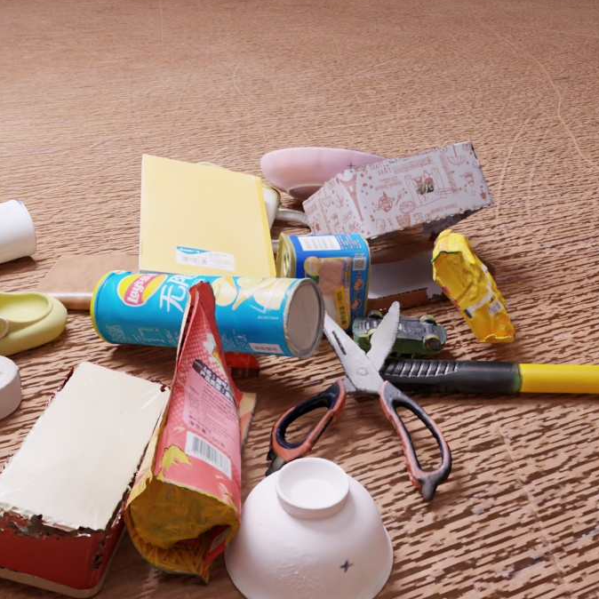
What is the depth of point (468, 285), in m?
0.778
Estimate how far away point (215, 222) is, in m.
0.890
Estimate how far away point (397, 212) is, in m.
0.841
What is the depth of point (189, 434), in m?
0.565
